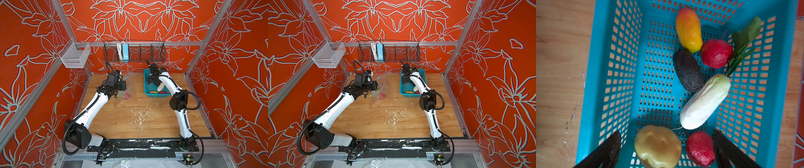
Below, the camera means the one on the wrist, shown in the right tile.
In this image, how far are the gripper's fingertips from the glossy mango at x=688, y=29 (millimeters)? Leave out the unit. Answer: 167
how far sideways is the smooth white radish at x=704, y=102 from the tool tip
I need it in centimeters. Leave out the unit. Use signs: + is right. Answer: 7.5
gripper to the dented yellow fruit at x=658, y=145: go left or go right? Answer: left
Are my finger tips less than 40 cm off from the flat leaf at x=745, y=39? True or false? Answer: True.
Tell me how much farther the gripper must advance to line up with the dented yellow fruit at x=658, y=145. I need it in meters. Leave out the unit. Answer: 0.039
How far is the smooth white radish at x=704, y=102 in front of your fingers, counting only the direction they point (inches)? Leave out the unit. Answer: 3.3
